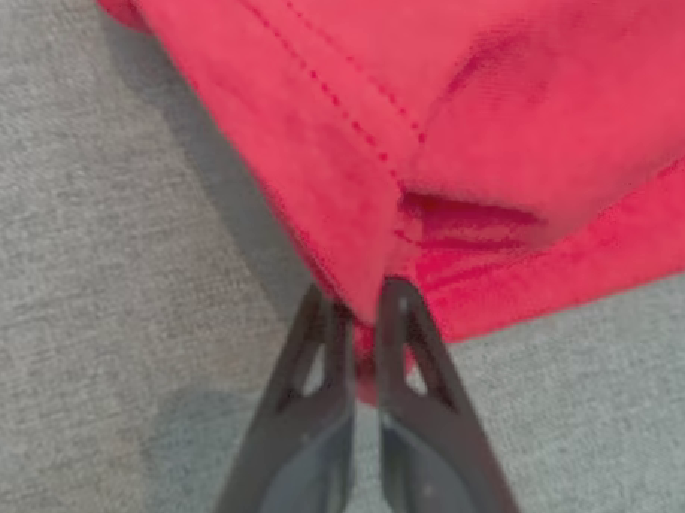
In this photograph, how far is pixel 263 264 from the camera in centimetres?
13.6

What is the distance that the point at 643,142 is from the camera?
0.134m

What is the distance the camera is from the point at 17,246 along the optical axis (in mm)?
127

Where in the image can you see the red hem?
(384, 181)

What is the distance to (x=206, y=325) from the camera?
0.436 feet

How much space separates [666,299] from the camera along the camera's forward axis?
0.507 ft

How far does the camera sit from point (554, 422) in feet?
0.481

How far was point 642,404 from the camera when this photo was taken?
5.95 inches

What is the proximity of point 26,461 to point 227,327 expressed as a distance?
3.9 cm

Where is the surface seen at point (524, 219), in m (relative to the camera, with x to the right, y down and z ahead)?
(0.032, -0.007, 0.129)

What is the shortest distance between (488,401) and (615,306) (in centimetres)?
3.5

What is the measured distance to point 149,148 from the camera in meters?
0.134

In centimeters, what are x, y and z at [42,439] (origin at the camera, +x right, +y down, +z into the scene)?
(-5.0, 3.1, 12.5)
